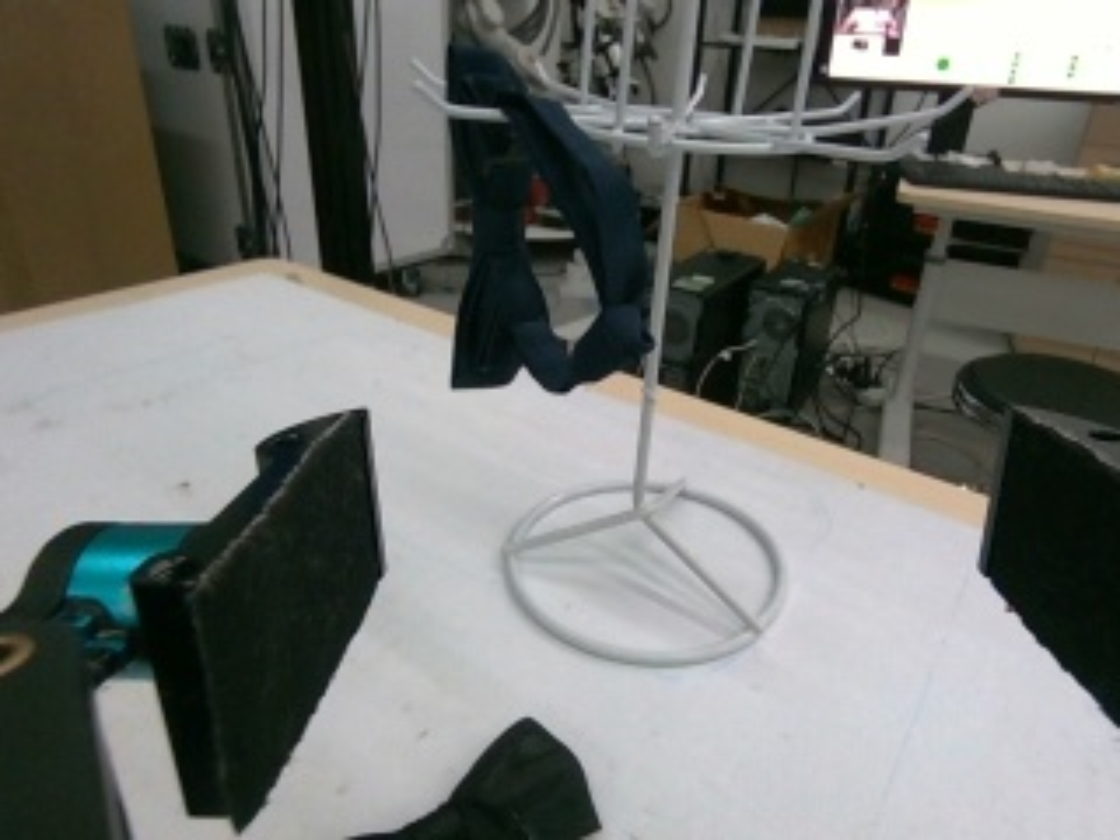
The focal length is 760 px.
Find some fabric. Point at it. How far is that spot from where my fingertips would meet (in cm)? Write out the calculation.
Where the fingertips would meet: pixel (663, 462), depth ~ 11.2 cm
Fabric: pixel (505, 341), depth ~ 30.0 cm
Ahead = object depth - fingertip depth = 30.0 - 11.2 = 18.8 cm
Right of the fingertips ~ -4.7 cm
Down from the fingertips ~ -3.7 cm
Distance = sqrt(ahead**2 + right**2 + down**2) = sqrt(18.8**2 + (-4.7)**2 + (-3.7)**2) = 19.7 cm
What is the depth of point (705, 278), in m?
1.789
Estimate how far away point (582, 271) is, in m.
2.982
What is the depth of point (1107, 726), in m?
0.300
